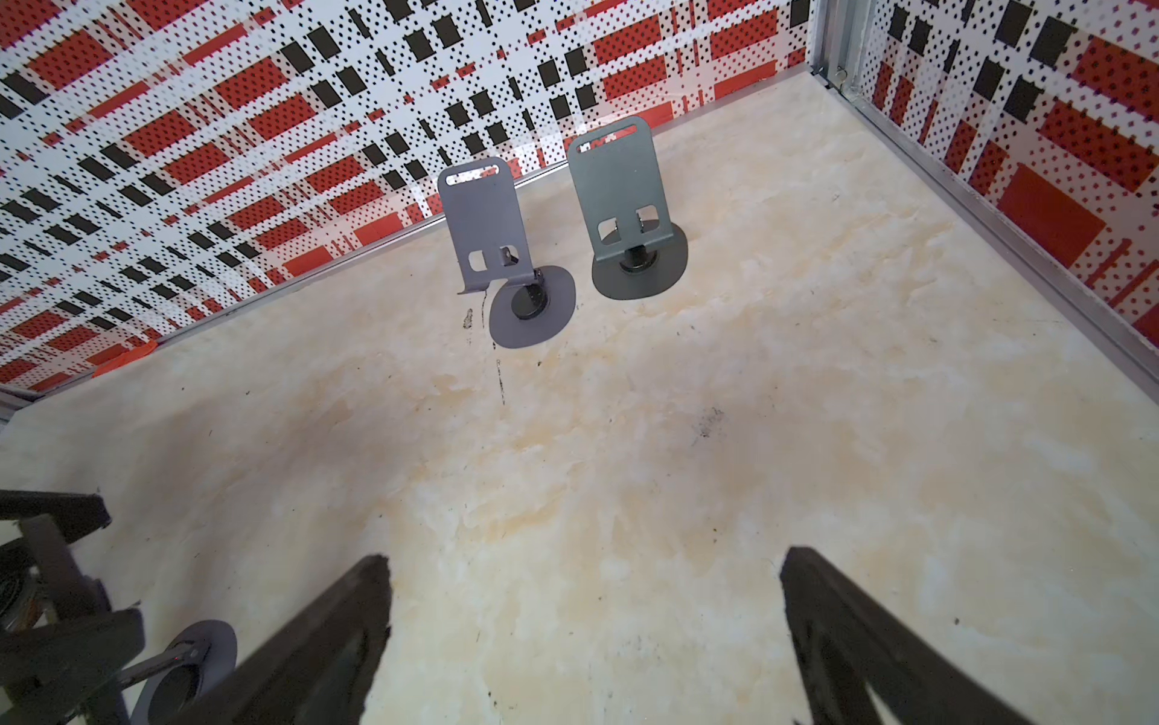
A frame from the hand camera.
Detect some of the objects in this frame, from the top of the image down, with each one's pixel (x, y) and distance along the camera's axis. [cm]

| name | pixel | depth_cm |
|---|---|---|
| purple-gray metal phone stand | [478, 197] | 28.8 |
| purple-gray metal phone stand | [640, 253] | 34.3 |
| purple-gray metal phone stand | [203, 654] | 28.9 |

